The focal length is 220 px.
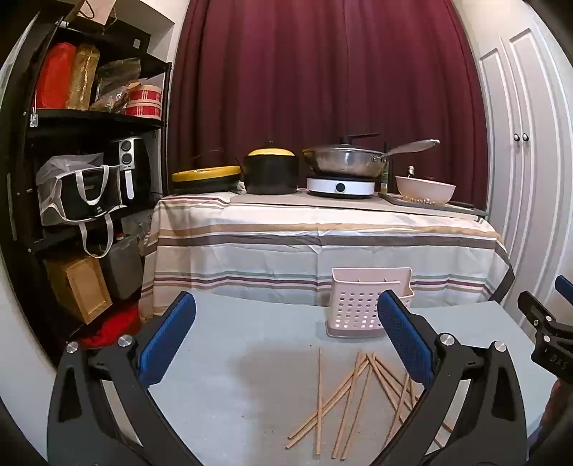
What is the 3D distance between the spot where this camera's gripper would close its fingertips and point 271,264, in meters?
0.539

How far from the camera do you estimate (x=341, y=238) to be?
60.2 centimetres

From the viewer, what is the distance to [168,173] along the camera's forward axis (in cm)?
100.5

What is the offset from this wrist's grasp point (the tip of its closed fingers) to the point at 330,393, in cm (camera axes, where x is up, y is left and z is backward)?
(-24.3, -7.6, -16.9)

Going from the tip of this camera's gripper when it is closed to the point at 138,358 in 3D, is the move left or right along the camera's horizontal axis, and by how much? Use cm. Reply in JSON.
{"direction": "left", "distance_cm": 5.5}

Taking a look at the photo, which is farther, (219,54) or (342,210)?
(219,54)

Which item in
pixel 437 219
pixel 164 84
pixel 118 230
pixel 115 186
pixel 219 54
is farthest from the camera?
pixel 219 54

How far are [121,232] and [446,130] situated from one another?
65.98 inches

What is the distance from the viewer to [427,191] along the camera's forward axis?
0.597 meters

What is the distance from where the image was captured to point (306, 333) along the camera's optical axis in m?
0.460

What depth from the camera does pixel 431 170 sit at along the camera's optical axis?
956mm

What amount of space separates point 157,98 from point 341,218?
3.285ft

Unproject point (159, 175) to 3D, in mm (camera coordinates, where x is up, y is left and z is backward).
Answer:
(287, 646, -960)

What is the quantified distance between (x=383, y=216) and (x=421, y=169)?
619 millimetres

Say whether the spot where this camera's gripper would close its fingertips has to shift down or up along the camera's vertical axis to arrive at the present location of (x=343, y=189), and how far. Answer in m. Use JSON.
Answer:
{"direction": "up", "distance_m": 0.171}

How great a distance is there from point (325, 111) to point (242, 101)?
0.441 meters

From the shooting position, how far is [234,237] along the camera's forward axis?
2.181 feet

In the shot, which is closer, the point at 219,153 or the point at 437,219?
the point at 437,219

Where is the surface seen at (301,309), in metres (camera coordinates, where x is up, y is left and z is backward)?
(-0.201, -0.037, -0.545)

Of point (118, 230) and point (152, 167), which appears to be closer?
point (118, 230)

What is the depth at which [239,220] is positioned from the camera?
65.4 centimetres

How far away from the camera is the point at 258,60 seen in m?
0.939

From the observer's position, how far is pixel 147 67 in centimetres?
71.2

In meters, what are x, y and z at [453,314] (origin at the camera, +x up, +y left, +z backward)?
(-0.231, -0.466, -0.456)

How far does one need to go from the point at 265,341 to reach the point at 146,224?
32.68 inches

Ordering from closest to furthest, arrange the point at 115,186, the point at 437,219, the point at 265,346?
the point at 265,346 < the point at 437,219 < the point at 115,186

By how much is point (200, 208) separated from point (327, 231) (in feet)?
1.408
